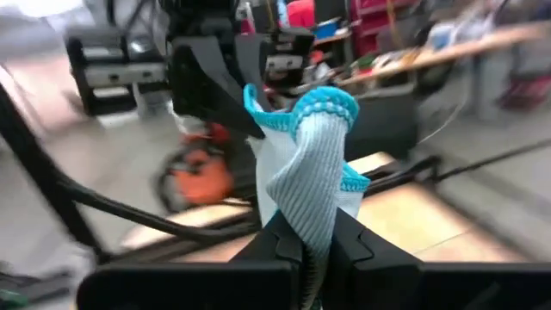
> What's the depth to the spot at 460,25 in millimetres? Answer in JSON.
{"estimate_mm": 2504}
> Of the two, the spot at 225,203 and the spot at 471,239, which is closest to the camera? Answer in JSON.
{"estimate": "spot at 471,239"}
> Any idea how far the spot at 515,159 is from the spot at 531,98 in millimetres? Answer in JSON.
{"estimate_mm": 1052}
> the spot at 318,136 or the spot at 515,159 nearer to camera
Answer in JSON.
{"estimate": "spot at 318,136"}
